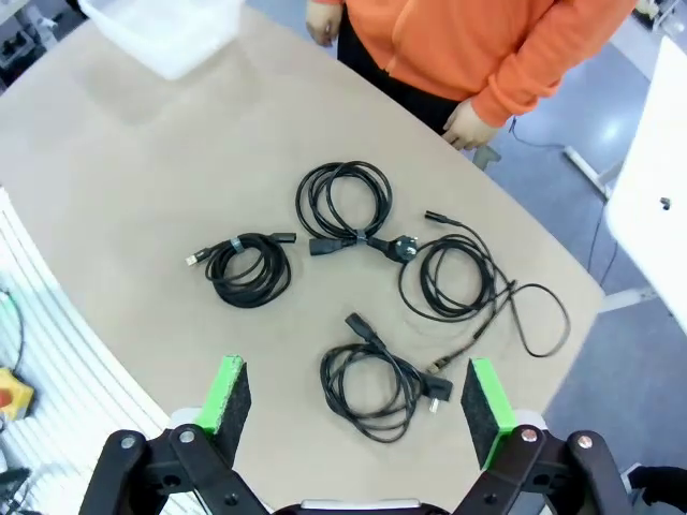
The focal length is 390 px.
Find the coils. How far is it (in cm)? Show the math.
Location: (249, 269)
Edges: (205, 270), (291, 270)
Apparent size = 291 − 205 = 86 px
Actual size ≈ 11.8 cm
Distance from the camera = focal length × actual size ÷ apparent size = 390 × 11.8 ÷ 86 = 53.5 cm
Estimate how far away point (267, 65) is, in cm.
62.4
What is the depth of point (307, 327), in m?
0.520
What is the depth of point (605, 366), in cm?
148.1
